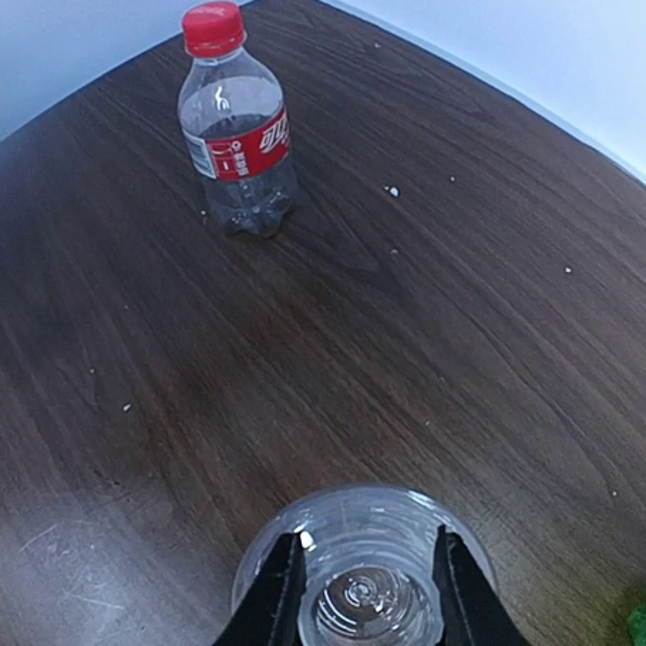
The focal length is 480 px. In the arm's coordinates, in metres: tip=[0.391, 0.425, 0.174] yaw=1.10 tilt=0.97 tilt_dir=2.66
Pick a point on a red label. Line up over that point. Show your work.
Red label: at (239, 148)
Where the gripper would land: (366, 567)
Offset right in the image: about -0.066 m
Offset up in the image: about 0.202 m
Image right, in the arm's axes = (cos(yaw), sin(yaw)) = (cos(1.10), sin(1.10)) = (0.454, 0.891)
Image up, in the arm's axes = (-sin(yaw), cos(yaw)) = (-0.891, 0.454)
Move = offset right * image right + offset up * image up = -0.066 * (0.454, 0.891) + 0.202 * (-0.891, 0.454) = (-0.210, 0.033) m
Target = tip + move = (0.391, 0.425) + (-0.210, 0.033) = (0.181, 0.458) m
Length of the move = sqrt((-0.210)^2 + 0.033^2) = 0.213 m
Lined up before moving (within 0.02 m)? 0.213 >= 0.02, so no
